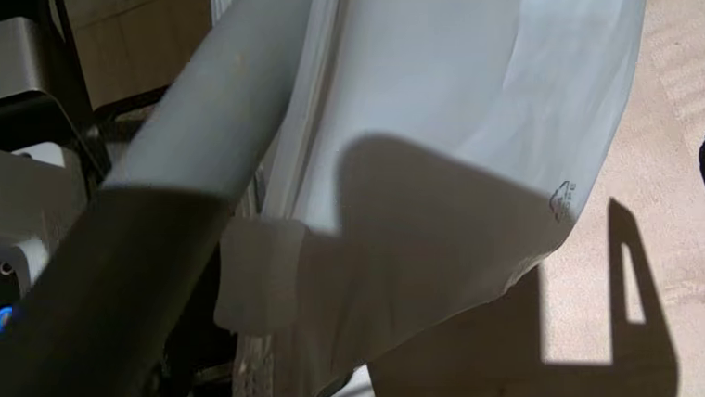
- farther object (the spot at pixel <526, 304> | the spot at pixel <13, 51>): The spot at pixel <13, 51>
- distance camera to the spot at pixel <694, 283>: 18.5cm
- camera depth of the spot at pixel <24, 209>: 33.5cm
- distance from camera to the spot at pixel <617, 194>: 19.4cm
